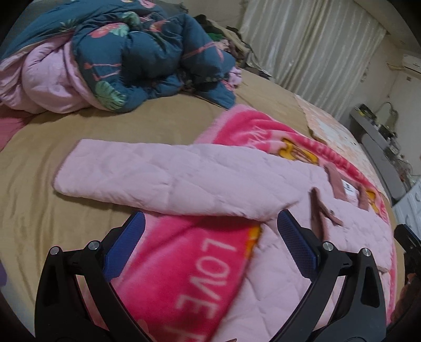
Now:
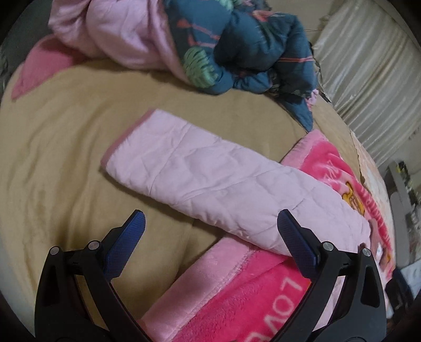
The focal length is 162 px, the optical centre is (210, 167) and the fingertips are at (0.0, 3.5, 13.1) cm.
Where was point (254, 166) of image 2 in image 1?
[152, 154]
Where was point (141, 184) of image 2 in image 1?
[73, 190]
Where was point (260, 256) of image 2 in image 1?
[167, 221]
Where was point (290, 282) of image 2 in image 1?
[214, 243]
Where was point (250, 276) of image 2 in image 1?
[158, 239]
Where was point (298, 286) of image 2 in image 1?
[229, 246]
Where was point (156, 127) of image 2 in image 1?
[81, 151]
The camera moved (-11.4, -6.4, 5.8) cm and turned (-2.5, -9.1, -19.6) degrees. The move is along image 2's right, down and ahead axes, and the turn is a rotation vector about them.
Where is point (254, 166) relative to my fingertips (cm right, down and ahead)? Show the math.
Same point in image 1: (152, 154)
Lens distortion: small
With the camera's turn undone = (152, 154) rotated by (2.5, 9.1, 19.6) degrees = (187, 134)
Disparity in x = 187 - 254 = -67 px
Pixels from centre = 187 - 210 = -23 px
Depth = (focal length × move right - pixels from centre × move ahead) / disparity = (162 × (-11.4) - (-23) × 5.8) / (-67) = (-1846.8 - (-133.4)) / (-67) = -1713.4 / (-67) = 25.6 cm
Right of the camera ≈ 7.2 cm
Down from the camera ≈ -0.1 cm
Offset = (right, down, depth) - fingertips = (7.2, -0.1, 25.6) - (0.0, 3.5, 13.1) = (7.2, -3.6, 12.5) cm
Between the fingers? no
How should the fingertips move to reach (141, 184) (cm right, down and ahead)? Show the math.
Same point in image 1: (73, 190)
Lens distortion: too large to triangulate
Estimated depth ≈ 17.5 cm
Right of the camera ≈ -8.0 cm
Down from the camera ≈ 1.9 cm
Offset = (right, down, depth) - fingertips = (-8.0, 1.9, 17.5) - (0.0, 3.5, 13.1) = (-8.0, -1.6, 4.4) cm
Between the fingers? no
